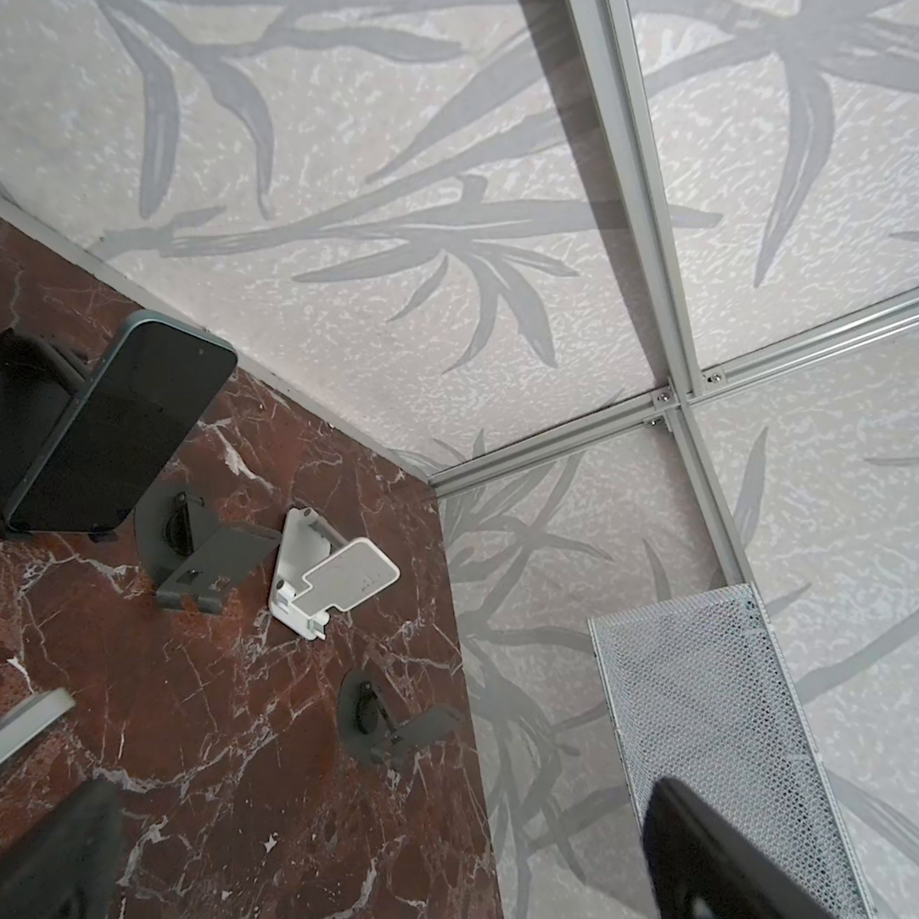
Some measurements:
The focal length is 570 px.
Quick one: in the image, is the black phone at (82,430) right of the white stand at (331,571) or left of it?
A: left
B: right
A
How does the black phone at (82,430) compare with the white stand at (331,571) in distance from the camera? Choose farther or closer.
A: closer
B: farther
A
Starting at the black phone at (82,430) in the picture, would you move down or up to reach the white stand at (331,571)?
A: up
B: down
B
